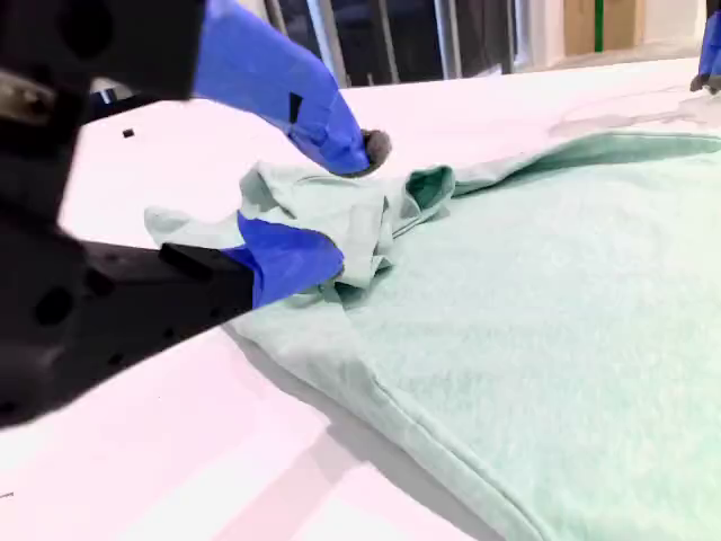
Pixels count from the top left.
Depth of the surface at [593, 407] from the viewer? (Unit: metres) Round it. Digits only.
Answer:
0.13
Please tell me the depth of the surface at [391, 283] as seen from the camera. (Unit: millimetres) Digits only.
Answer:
210
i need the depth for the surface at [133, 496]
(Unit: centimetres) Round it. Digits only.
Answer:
13
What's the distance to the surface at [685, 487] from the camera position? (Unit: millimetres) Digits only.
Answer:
108
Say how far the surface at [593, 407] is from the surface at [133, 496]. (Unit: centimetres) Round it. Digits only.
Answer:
13
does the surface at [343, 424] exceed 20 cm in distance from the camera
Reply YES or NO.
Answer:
NO
